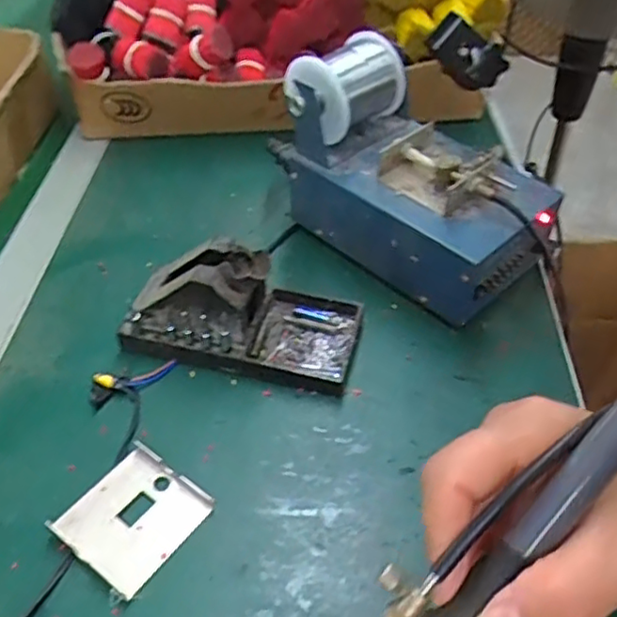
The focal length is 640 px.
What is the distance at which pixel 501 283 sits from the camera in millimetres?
475

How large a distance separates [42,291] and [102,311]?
60mm

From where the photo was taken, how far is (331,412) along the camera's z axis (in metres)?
0.43

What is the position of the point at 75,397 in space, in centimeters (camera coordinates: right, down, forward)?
(-15.8, 6.0, 43.5)

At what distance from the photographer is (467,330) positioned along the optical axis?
479 millimetres

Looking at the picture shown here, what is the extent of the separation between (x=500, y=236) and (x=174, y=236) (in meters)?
0.28

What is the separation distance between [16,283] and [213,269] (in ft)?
0.66

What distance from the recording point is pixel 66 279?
52.2 centimetres

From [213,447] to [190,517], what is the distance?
4.7 centimetres

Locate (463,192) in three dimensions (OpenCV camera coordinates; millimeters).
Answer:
(114, -85, 470)

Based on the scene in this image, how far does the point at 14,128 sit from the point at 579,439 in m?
0.60

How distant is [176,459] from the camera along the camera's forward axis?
39.5 centimetres

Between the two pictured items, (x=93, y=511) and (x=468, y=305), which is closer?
(x=93, y=511)

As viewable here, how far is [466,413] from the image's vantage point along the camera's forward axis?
16.93 inches

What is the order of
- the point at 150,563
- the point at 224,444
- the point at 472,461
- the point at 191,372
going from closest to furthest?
the point at 472,461, the point at 150,563, the point at 224,444, the point at 191,372

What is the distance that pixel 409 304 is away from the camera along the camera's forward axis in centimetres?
49.8

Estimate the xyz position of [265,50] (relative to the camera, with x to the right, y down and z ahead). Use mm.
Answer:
(-46, -279, 693)

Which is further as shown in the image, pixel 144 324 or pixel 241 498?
pixel 144 324

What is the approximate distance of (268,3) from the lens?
725mm

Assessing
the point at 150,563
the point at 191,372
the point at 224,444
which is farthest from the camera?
the point at 191,372

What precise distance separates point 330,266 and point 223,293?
0.467 ft

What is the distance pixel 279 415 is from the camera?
0.42m

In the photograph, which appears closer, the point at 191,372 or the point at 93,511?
the point at 93,511
